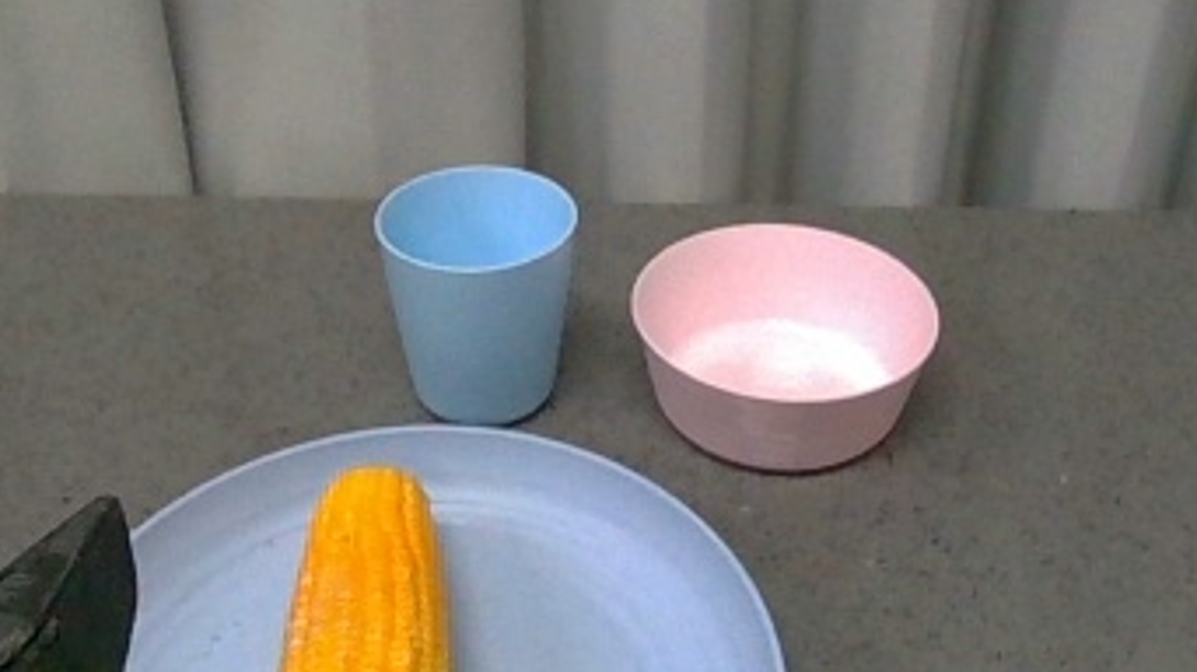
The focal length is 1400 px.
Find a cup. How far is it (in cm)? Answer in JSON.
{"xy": [474, 239], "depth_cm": 56.9}
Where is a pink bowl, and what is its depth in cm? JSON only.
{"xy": [785, 334], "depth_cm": 59.3}
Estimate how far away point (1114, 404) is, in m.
0.562
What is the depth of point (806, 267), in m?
0.595
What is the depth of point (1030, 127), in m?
0.709
